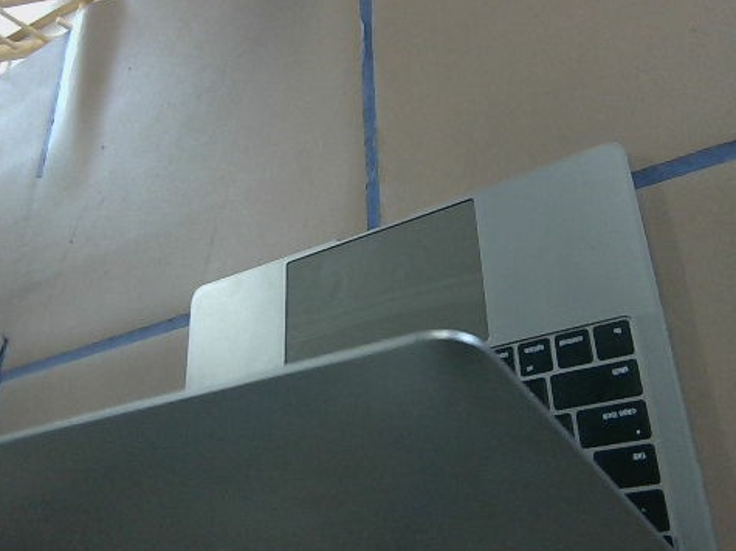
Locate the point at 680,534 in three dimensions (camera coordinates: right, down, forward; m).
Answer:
(0.124, 0.102, 0.282)

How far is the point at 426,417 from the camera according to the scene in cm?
16.5

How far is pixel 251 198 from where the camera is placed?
0.520 meters

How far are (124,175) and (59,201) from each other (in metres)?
0.092

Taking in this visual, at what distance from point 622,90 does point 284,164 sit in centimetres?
23.9

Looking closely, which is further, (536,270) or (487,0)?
(487,0)

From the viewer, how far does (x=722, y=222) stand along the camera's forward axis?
1.055ft

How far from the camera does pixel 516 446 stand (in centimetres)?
17.1

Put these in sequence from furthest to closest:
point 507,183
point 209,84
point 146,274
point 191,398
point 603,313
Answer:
point 209,84, point 146,274, point 507,183, point 603,313, point 191,398

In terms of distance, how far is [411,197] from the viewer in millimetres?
434

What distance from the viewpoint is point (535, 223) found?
36.8cm

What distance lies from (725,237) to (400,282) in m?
0.169

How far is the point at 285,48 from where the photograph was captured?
21.98 inches

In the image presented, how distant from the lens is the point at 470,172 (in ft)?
1.361

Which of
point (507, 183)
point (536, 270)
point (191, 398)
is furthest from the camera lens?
point (507, 183)

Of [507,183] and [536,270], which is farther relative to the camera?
[507,183]

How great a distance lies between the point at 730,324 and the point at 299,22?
398mm

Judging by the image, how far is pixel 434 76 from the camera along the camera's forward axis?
18.01 inches

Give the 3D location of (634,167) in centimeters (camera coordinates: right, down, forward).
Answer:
(13.4, -5.4, 35.6)

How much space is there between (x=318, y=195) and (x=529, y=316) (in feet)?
0.612

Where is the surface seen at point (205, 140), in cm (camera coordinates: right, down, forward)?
(-13.1, -10.9, 57.9)

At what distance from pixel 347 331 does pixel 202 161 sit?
0.757ft

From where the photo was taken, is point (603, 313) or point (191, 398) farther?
point (603, 313)
